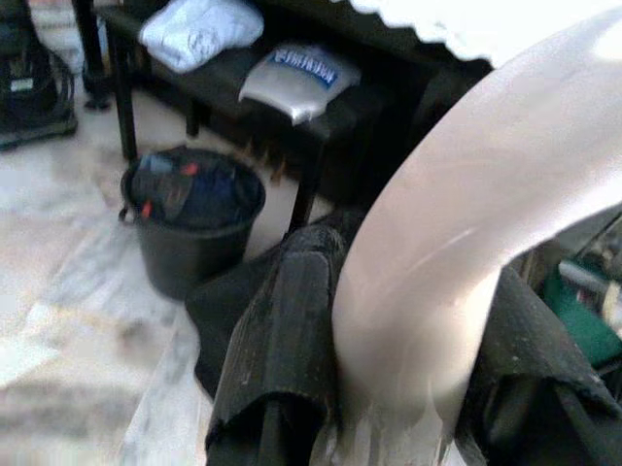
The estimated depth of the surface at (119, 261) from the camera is 94 centimeters.
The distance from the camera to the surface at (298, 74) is 74 centimeters.
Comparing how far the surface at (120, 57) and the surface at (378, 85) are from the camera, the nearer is the surface at (378, 85).
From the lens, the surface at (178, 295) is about 88 centimeters away.
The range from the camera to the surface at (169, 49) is 75 centimeters.
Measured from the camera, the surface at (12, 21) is 96 centimeters away.
